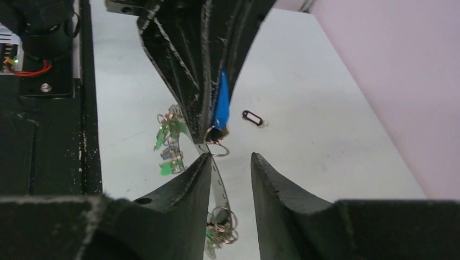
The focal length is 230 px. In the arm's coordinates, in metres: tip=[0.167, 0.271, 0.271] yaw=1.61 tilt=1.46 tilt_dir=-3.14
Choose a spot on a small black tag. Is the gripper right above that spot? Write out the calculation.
Small black tag: at (253, 118)
Spot straight below the gripper: (176, 228)
Error right in the picture ≈ 0.135 m
Error up in the picture ≈ 0.231 m
Picture right, in the arm's axes = (cos(yaw), sin(yaw)) = (cos(1.61), sin(1.61)) = (-0.039, 0.999)
Picture up, in the arm's axes = (-sin(yaw), cos(yaw)) = (-0.999, -0.039)
Move = error right · picture right + error up · picture up = 0.135 · (-0.039, 0.999) + 0.231 · (-0.999, -0.039) = (-0.236, 0.126) m
New position = tip + move = (0.167, 0.271) + (-0.236, 0.126) = (-0.069, 0.397) m
Distance to move = √((-0.236)² + 0.126²) = 0.268 m
Lined up (within 0.02 m)? 0.268 ≥ 0.02, so no
